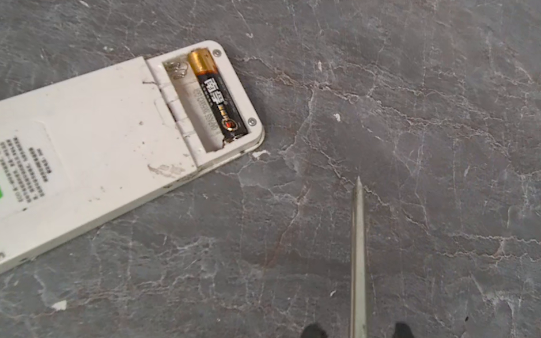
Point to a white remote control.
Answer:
(13,174)

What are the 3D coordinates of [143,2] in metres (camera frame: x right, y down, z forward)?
(-0.062, -0.080, 0.210)

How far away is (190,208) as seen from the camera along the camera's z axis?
19.3cm

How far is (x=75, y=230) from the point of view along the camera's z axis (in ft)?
0.561

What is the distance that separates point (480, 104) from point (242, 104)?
0.155 metres

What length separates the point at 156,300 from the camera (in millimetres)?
182

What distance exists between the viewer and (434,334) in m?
0.194

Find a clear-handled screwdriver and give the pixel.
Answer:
(358,257)

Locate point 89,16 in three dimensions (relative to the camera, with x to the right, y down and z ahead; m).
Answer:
(-0.083, -0.070, 0.205)

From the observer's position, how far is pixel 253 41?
0.214 metres

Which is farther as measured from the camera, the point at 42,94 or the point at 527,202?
the point at 527,202

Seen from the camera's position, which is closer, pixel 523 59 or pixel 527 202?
pixel 527 202

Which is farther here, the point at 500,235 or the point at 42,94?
the point at 500,235

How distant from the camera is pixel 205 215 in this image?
7.58 inches

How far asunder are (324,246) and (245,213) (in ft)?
0.136

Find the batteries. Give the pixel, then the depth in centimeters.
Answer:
[218,98], 19.2 centimeters

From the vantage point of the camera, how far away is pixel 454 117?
8.84 inches

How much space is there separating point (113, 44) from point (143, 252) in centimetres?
9.3

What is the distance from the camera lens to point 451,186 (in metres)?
0.214
